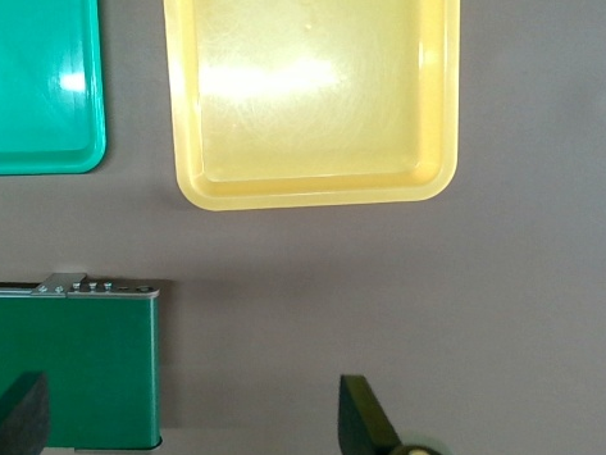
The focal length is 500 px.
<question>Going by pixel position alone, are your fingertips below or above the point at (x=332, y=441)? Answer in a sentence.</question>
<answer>In the picture, the fingertips are above the point at (x=332, y=441).</answer>
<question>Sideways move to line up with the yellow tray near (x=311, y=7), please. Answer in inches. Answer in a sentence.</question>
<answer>The lateral move that lines the hand up with the yellow tray is 3.6 inches right.</answer>
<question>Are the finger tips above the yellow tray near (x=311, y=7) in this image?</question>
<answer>No.</answer>
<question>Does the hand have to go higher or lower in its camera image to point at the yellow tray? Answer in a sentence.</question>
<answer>Aiming the end effector at the yellow tray requires, in the camera image, a move up.</answer>
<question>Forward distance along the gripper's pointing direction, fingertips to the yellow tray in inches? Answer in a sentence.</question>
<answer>Only counting the approach direction, the yellow tray is forward of the fingertip plane by 13.0 inches.</answer>
